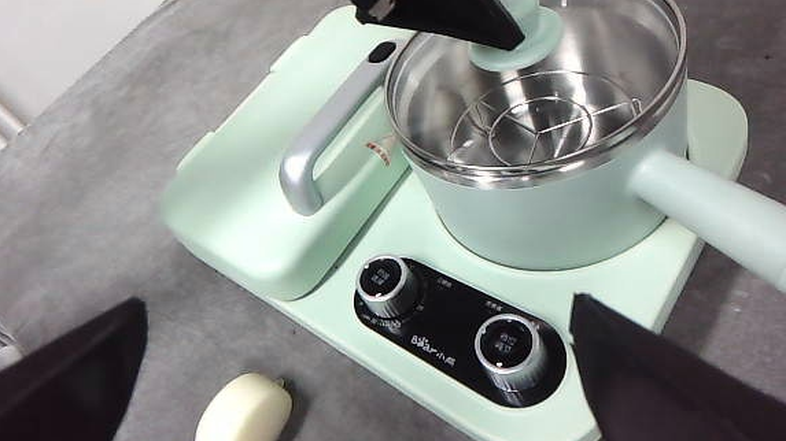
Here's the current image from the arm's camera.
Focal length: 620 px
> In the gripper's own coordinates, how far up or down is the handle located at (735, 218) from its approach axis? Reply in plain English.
You'd move 4.1 cm down.
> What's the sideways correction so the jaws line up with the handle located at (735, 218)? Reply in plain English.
15.7 cm right or so.
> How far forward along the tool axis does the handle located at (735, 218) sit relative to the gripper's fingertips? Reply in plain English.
12.9 cm along the approach axis.
